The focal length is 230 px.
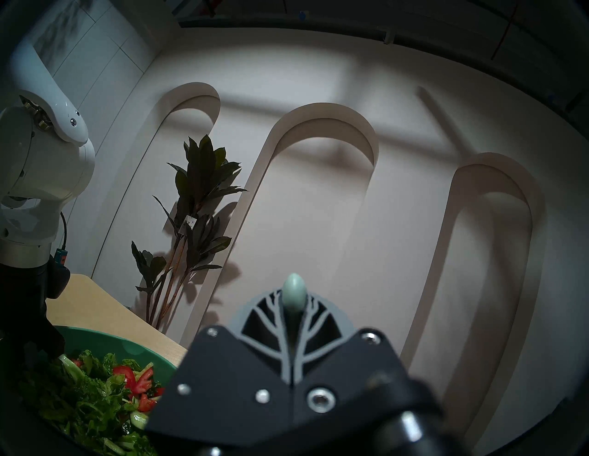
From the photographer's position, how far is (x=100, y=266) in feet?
6.182

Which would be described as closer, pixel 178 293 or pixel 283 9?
pixel 178 293

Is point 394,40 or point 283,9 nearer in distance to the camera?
point 394,40

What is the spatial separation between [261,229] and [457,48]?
2.252 meters

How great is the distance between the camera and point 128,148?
6.151 ft

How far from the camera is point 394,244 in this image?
4.321ft

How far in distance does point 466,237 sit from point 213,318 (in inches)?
74.61

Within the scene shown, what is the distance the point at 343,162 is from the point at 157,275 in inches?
60.88

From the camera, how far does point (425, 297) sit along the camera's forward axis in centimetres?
138.7

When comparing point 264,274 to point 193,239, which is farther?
point 264,274

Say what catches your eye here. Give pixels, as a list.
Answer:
- pale mint-green plastic spoon (295, 294)

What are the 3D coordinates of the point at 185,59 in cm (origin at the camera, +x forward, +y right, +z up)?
(201.0, -108.7, 173.5)

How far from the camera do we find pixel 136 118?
193.4cm

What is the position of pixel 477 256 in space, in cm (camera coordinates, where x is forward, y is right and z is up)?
(137.6, 126.8, -19.1)

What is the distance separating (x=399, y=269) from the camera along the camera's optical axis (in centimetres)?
128.1

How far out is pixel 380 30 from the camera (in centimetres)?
159.8

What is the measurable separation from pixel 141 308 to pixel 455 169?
2375 mm

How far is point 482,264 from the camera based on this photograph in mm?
1357
